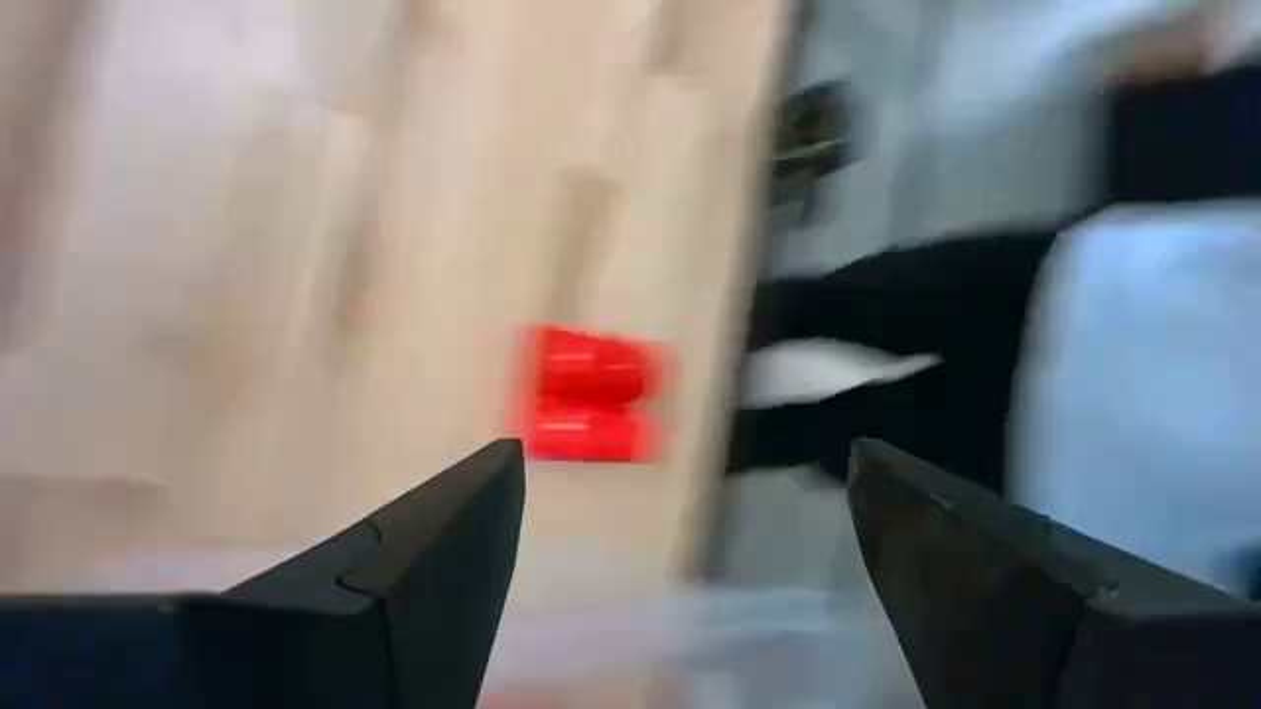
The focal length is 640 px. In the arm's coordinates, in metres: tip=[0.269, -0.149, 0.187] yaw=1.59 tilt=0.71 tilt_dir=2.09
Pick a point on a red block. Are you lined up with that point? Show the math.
Red block: pixel (586, 396)
Where the gripper would land if lowered straight down: (377, 395)
Gap right in the picture ≈ 0.084 m
Gap up in the picture ≈ -0.004 m
Picture right, in the arm's axes = (cos(yaw), sin(yaw)) = (cos(1.59), sin(1.59)) = (-0.019, 1.000)
Picture up, in the arm's axes = (-sin(yaw), cos(yaw)) = (-1.000, -0.019)
Move = gap right × picture right + gap up × picture up = 0.084 × (-0.019, 1.000) + (-0.004) × (-1.000, -0.019) = (0.002, 0.084) m
Goal = tip + move = (0.269, -0.149) + (0.002, 0.084) = (0.271, -0.065) m
Length of the move = √(0.002² + 0.084²) = 0.084 m
Lined up (within 0.02 m)? 0.084 ≥ 0.02, so no
